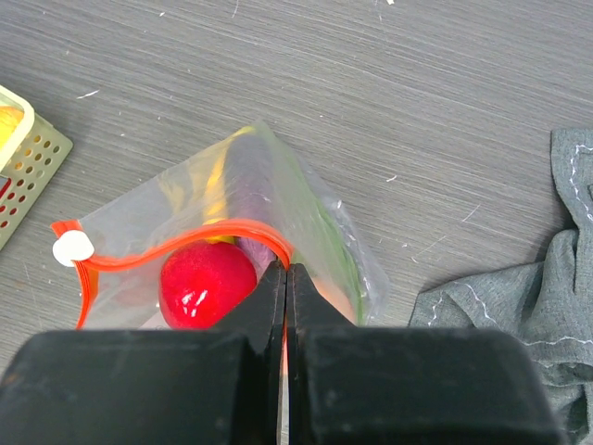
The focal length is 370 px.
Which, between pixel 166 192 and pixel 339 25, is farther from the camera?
pixel 339 25

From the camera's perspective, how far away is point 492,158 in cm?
39.6

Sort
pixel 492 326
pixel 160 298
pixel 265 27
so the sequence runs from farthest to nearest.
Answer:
1. pixel 265 27
2. pixel 492 326
3. pixel 160 298

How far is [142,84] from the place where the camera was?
15.68 inches

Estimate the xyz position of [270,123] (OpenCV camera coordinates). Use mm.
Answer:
(-23, -112, 395)

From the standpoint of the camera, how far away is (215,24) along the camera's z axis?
16.13 inches

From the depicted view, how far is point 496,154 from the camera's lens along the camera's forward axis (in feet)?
1.30

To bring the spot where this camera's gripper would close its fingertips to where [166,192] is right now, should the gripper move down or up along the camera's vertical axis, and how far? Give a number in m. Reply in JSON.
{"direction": "up", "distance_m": 0.054}

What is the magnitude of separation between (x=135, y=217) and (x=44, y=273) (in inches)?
4.25

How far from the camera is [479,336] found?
35 millimetres

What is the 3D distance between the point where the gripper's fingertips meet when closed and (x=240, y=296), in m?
0.13

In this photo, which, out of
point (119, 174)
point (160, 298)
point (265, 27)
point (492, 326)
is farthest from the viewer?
point (265, 27)

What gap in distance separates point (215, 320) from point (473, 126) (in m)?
0.34

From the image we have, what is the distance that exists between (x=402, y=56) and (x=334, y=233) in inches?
8.64

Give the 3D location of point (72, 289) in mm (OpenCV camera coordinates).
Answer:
(-223, 64, 368)

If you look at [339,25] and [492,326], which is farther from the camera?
[339,25]

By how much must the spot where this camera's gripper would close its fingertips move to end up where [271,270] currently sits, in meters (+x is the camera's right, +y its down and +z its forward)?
(-0.005, -0.002, -0.014)

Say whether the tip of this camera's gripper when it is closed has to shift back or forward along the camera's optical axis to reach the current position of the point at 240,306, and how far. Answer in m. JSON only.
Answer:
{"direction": "back", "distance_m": 0.052}

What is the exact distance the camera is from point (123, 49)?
40.3 centimetres

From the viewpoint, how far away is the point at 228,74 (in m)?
0.40

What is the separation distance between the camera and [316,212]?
368 millimetres

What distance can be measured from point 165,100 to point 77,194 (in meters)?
0.14

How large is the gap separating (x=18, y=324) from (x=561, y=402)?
53.9 cm

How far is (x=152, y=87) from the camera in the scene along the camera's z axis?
398 mm

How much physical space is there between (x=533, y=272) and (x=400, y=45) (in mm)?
283

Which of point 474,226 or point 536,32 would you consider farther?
point 536,32

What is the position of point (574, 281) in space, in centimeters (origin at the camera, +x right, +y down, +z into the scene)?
(28.2, 5.4, 35.8)
